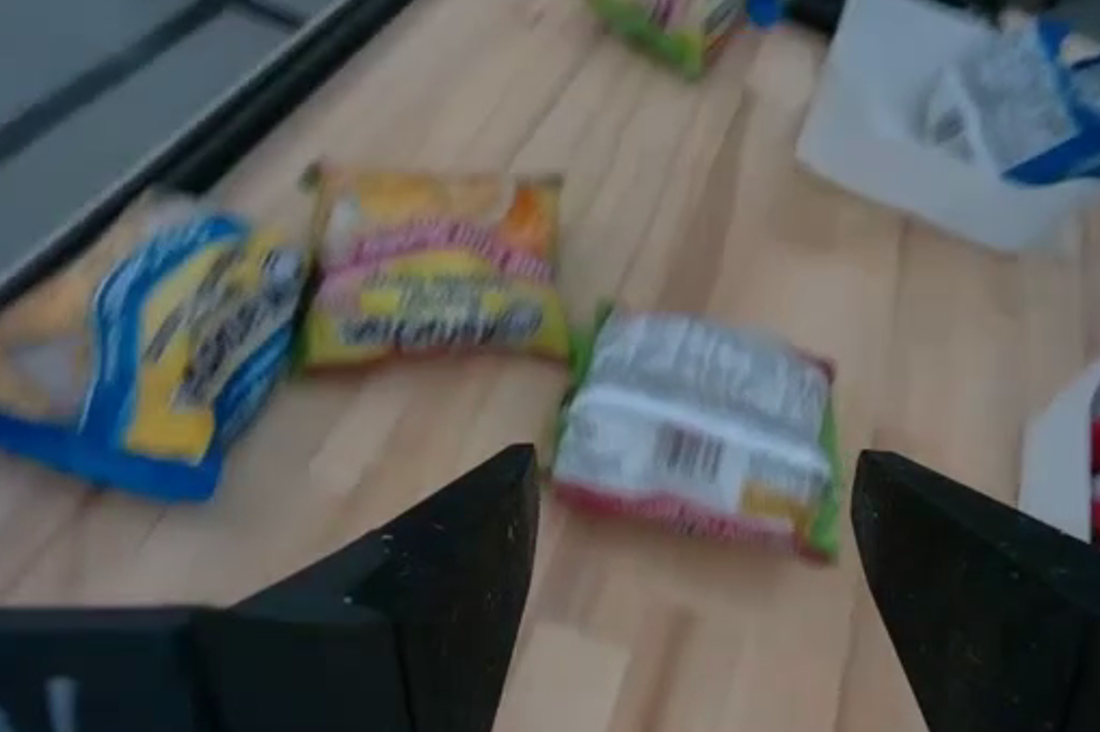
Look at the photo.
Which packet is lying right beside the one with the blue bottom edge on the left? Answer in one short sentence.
A mostly yellow packet with a pink band is next to it.

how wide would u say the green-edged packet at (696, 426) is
12.4 centimetres

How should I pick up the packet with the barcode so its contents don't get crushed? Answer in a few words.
Grip it gently by its edges.

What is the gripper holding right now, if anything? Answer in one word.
Nothing

